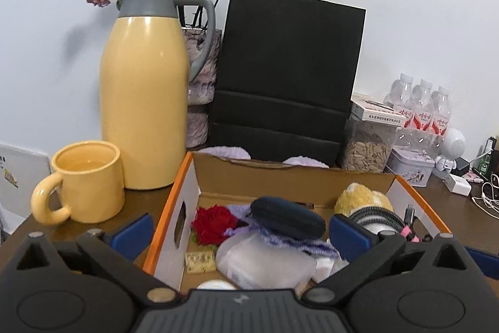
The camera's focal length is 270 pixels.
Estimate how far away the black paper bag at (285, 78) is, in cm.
49.3
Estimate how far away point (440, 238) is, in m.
0.08
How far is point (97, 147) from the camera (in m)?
0.34
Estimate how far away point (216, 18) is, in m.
0.53
